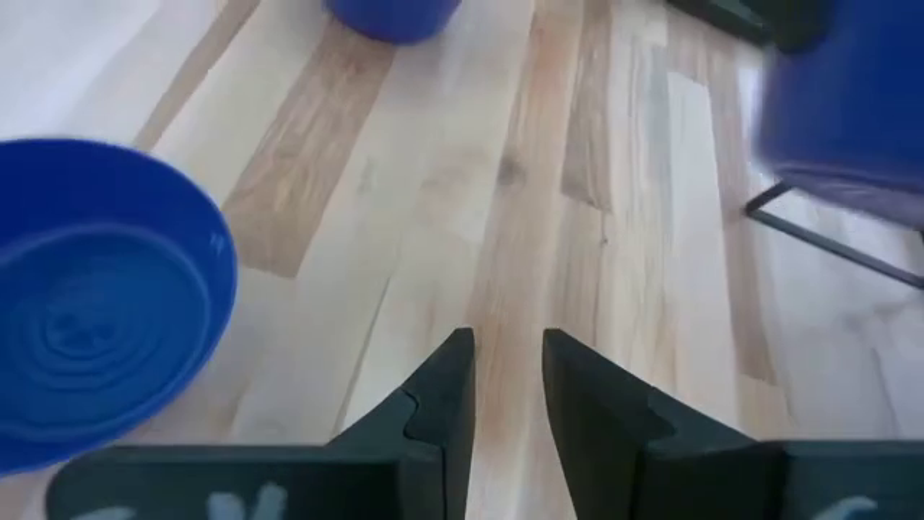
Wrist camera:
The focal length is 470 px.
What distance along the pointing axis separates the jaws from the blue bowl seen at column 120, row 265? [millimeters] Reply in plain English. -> The along-axis distance from the fingertips to the blue bowl seen at column 120, row 265 works out to 91 mm.
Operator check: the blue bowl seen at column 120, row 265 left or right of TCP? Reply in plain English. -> Relative to my fingers, the blue bowl seen at column 120, row 265 is on my left.
